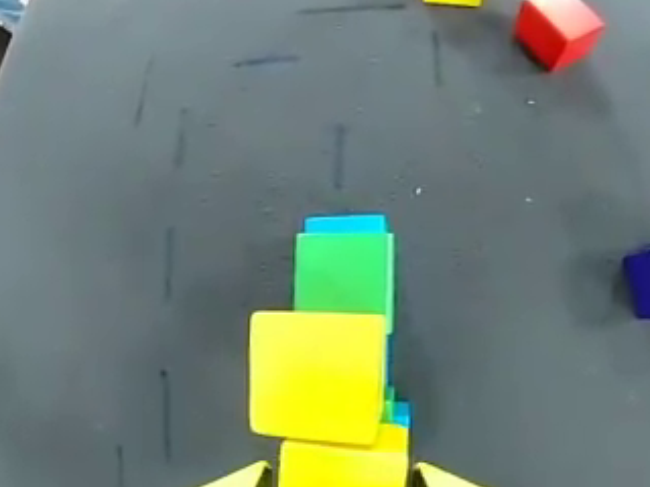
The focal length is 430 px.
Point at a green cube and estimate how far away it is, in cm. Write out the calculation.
Pixel: (342, 268)
Edge pixels: (295, 283), (393, 283)
Apparent size = 393 − 295 = 98 px
Actual size ≈ 2.9 cm
Distance = focal length × actual size / apparent size = 430 × 2.9 / 98 = 12.7 cm
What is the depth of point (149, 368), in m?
0.200
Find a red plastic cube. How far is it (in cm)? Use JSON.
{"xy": [557, 29], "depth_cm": 14.3}
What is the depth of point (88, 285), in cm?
20.7
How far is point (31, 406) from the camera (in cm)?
21.3
